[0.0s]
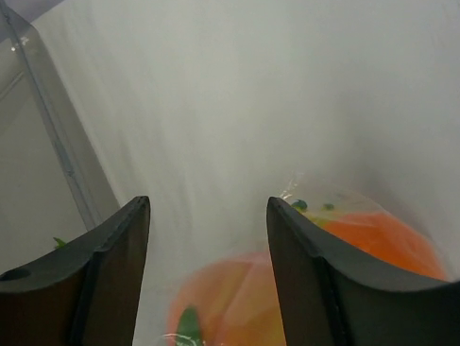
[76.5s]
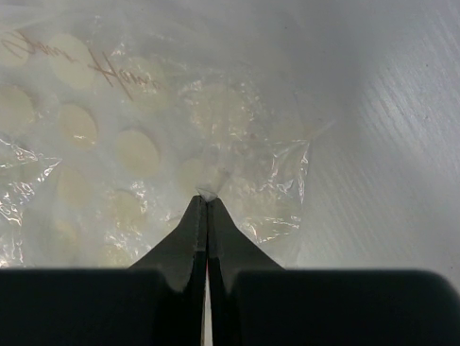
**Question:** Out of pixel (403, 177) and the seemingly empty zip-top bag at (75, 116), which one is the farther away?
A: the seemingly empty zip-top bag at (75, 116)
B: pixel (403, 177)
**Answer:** A: the seemingly empty zip-top bag at (75, 116)

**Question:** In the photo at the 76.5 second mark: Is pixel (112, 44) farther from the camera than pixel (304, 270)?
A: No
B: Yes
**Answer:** B: Yes

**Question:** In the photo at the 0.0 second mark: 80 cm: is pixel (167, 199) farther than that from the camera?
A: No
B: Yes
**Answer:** A: No

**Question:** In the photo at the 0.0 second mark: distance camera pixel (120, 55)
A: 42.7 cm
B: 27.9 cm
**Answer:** A: 42.7 cm

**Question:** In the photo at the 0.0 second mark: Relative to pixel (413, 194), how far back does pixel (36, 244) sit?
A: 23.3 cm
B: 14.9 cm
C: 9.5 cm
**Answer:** B: 14.9 cm

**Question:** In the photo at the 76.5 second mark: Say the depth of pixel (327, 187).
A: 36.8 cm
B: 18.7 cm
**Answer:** B: 18.7 cm

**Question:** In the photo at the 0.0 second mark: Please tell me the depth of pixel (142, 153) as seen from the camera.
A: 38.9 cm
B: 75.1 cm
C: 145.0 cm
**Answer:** A: 38.9 cm

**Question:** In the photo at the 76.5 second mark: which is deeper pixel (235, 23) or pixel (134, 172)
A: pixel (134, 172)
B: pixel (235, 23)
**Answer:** A: pixel (134, 172)

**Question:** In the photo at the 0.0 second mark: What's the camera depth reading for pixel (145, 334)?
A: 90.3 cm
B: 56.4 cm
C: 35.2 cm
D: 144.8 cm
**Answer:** C: 35.2 cm

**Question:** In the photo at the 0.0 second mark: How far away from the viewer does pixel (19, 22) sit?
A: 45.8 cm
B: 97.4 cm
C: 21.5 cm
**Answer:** A: 45.8 cm

